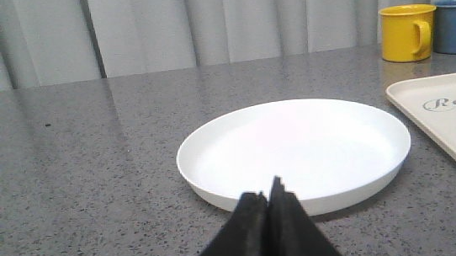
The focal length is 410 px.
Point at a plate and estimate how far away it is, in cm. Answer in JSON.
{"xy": [335, 151], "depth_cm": 35.5}
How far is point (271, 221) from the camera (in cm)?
11.1
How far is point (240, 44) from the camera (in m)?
0.703
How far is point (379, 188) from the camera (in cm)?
27.8
